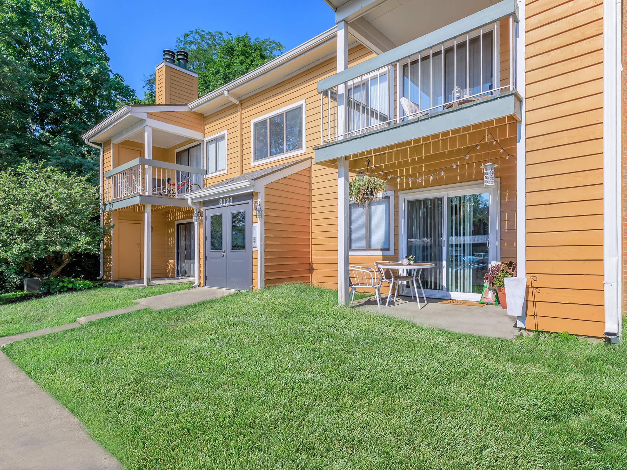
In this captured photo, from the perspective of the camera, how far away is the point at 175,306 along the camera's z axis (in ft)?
21.4

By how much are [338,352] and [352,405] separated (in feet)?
3.29

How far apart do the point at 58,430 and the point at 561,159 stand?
18.9ft

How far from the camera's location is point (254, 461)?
2173 mm

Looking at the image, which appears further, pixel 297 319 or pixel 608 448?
pixel 297 319

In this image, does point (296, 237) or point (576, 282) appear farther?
point (296, 237)

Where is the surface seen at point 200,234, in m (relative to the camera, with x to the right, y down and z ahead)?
(-3.20, -0.01, 9.38)

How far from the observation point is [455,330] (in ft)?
14.5

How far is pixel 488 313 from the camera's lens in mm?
5300

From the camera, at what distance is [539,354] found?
360 centimetres

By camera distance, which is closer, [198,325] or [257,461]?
[257,461]

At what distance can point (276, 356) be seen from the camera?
3.73 m

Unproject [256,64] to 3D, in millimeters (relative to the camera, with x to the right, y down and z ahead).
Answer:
(-3912, -11551, 22668)

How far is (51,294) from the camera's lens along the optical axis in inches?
369

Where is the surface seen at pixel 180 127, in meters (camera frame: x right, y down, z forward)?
(-4.44, -3.58, 11.07)

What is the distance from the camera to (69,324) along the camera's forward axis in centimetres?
600

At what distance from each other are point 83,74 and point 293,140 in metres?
16.0

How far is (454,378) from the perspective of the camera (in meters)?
3.19

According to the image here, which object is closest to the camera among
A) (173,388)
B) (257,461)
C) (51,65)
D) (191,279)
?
(257,461)

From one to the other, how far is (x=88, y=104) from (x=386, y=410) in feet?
72.7

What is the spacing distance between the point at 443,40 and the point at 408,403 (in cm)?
444

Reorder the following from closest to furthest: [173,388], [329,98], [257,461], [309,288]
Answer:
[257,461] → [173,388] → [329,98] → [309,288]

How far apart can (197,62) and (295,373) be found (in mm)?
27938
